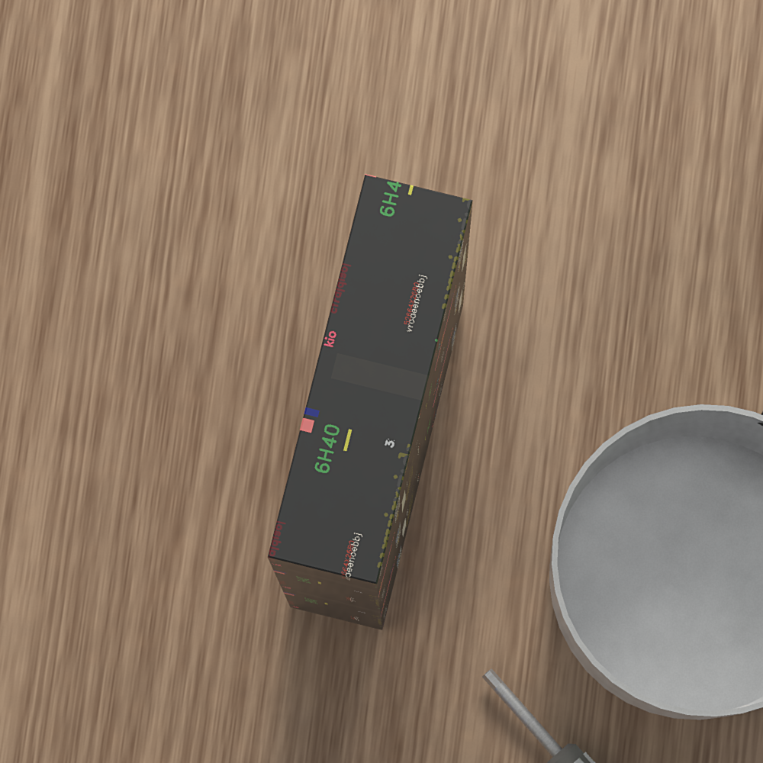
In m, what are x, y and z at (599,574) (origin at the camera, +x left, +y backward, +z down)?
(-0.124, -1.880, 0.110)

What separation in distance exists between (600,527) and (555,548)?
0.10 metres

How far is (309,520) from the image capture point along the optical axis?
158.4 cm

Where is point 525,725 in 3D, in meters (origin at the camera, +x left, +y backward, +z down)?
(-0.081, -1.858, 0.194)

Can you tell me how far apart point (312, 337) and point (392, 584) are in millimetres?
155

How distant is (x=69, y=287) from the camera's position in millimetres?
1911

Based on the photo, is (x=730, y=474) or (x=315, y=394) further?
(x=730, y=474)

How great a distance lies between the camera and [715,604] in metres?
1.88

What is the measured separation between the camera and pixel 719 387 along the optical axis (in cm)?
189.9

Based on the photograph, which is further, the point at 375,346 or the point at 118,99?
the point at 118,99

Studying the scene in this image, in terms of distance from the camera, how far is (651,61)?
1.93 m

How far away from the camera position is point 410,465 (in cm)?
164.1

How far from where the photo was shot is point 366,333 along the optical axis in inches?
62.89

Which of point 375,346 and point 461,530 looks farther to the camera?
point 461,530

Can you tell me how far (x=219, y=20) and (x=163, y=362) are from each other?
0.20 metres

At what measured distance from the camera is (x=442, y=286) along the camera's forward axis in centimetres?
160.0

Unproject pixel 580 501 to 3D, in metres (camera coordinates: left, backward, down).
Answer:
(-0.114, -1.886, 0.069)

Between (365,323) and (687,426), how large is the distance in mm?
317

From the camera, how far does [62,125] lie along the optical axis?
1925 mm

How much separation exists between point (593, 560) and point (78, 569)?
0.29m

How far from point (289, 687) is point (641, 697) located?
21.6 centimetres
